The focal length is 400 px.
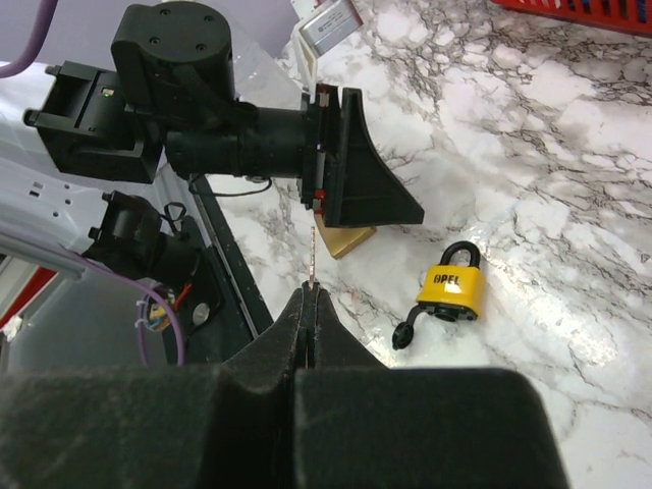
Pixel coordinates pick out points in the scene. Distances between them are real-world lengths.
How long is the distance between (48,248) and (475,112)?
735 mm

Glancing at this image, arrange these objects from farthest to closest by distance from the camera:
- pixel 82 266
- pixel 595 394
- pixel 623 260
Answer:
1. pixel 82 266
2. pixel 623 260
3. pixel 595 394

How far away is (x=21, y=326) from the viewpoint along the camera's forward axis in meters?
0.838

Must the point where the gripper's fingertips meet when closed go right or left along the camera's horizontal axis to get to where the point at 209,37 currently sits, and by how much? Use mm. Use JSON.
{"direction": "left", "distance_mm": 66}

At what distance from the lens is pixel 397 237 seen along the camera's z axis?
0.390 m

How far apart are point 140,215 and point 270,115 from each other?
24.4 cm

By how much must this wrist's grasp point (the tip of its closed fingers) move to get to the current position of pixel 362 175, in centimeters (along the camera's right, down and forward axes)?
(3.1, -7.3, 15.2)

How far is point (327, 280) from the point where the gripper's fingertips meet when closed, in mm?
271

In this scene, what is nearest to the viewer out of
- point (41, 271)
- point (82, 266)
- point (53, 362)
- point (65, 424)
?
point (65, 424)

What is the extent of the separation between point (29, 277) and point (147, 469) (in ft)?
7.087

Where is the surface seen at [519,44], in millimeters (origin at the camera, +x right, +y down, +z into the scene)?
(192, -204, 399)

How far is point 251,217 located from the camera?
53.8 cm

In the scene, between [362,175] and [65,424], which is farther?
[362,175]

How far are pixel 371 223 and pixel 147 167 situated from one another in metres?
0.178

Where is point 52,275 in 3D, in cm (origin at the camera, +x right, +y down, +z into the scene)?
(-126.8, 13.3, 181.5)

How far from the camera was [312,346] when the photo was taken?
92 mm

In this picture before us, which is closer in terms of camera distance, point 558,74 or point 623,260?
point 623,260

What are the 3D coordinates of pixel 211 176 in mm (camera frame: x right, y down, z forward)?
(-188, -112, 639)

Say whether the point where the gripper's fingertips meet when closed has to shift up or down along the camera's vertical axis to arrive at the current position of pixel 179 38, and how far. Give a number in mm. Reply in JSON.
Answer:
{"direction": "up", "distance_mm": 144}

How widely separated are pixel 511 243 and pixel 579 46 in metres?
0.200

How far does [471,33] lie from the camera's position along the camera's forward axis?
44.3cm

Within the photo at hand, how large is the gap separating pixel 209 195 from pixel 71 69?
12.68 inches

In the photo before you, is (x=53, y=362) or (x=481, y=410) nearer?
(x=481, y=410)

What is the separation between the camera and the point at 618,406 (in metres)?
0.245

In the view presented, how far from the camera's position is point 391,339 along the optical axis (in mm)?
327

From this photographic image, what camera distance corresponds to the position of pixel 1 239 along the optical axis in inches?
24.60

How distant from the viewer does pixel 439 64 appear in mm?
452
